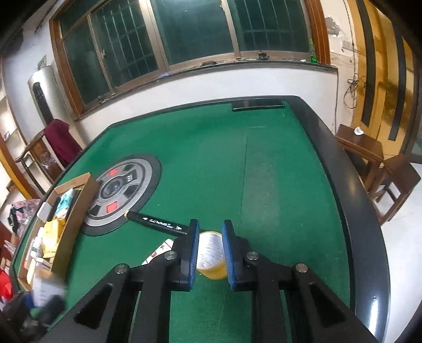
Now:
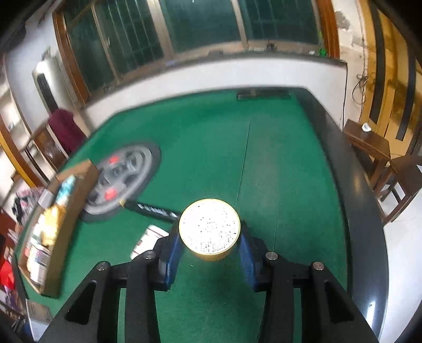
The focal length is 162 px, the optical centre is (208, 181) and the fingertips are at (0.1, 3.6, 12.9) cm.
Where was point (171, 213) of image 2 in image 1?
[176, 226]
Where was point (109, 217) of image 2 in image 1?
[112, 230]
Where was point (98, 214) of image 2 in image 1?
[100, 227]
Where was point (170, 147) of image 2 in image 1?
[169, 159]
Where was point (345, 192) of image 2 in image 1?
[342, 197]
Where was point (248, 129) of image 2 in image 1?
[245, 139]
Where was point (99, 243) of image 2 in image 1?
[102, 256]
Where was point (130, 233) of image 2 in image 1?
[135, 246]
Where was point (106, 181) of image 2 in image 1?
[107, 194]
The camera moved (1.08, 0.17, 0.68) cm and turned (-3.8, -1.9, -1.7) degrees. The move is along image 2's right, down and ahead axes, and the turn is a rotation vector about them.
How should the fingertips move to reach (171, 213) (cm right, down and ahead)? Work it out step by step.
Match in image 1: (176, 226)
Lens distortion: small
Corrected for the turn = (176, 226) rotated by (3.8, 1.9, 1.7) degrees = (181, 214)
Disparity in x = 181 − 171 = 10 px
Pixels from centre = 181 − 208 = -27 px
Depth = (focal length × move right − pixels from centre × move ahead) ÷ disparity = (162 × 1.08 − (-27) × 0.68) ÷ 10 = (174.96 − (-18.36)) ÷ 10 = 193.32 ÷ 10 = 19.3 cm
Right of the camera = (x − centre x) × depth ÷ focal length = (171 − 208) × 19.3 ÷ 162 = -4.4 cm
Down from the camera = (y − centre y) × depth ÷ focal length = (213 − 181) × 19.3 ÷ 162 = 3.8 cm
Offset = (right, down, depth) − fingertips = (-4.4, 3.8, 19.3) − (0.1, 3.6, 12.9) = (-4.5, 0.2, 6.4) cm
Between the fingers? no
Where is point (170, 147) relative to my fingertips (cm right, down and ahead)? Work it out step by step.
Match in image 1: (169, 159)
Lens distortion: small
Corrected for the turn = (169, 159) rotated by (3.8, 1.9, 1.7) degrees = (175, 147)
Disparity in x = 175 − 170 = 5 px, too small to triangulate
Depth ≈ 31.3 cm
Right of the camera ≈ -7.6 cm
Down from the camera ≈ -6.8 cm
Offset = (right, down, depth) − fingertips = (-7.6, -6.8, 31.3) − (0.1, 3.6, 12.9) = (-7.7, -10.4, 18.4) cm
Between the fingers? no
